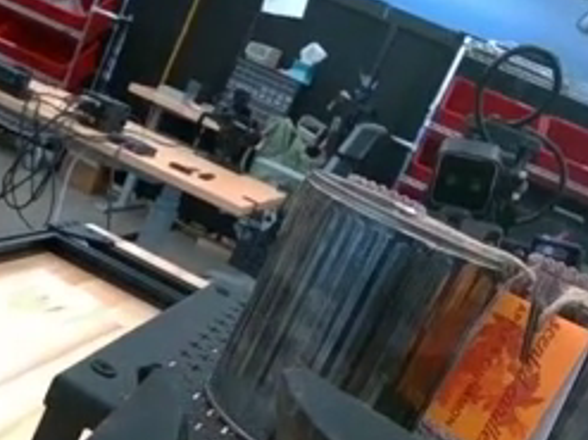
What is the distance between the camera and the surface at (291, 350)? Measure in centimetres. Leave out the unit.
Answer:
26
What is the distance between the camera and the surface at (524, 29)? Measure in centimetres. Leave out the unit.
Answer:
479
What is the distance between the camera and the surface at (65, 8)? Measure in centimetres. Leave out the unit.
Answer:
410
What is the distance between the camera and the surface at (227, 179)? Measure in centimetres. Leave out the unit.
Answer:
284
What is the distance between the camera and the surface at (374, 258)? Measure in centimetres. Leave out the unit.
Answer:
25
